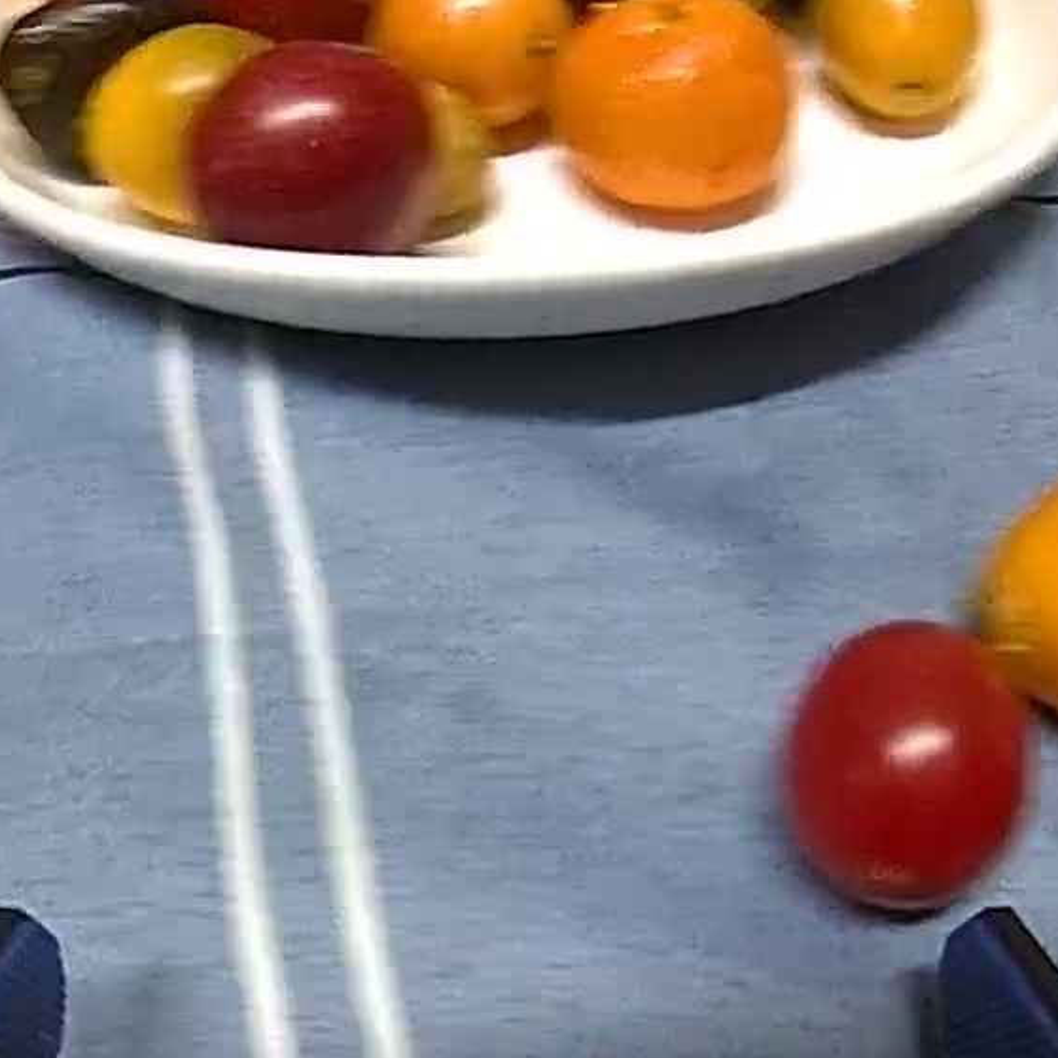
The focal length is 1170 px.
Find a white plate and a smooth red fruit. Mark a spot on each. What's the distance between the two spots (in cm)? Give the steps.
White plate: pixel (564, 284), depth ~ 15.2 cm
Smooth red fruit: pixel (911, 737), depth ~ 11.6 cm
Gap across the image ~ 6.6 cm
Depth gap = 15.2 - 11.6 = 3.6 cm
Straight-line distance = sqrt(gap across the image**2 + depth gap**2) = sqrt(6.6**2 + 3.6**2) = 7.5 cm
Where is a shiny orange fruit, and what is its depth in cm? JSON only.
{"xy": [669, 105], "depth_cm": 18.2}
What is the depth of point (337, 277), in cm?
15.5
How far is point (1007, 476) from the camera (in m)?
0.171
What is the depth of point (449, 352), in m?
0.186
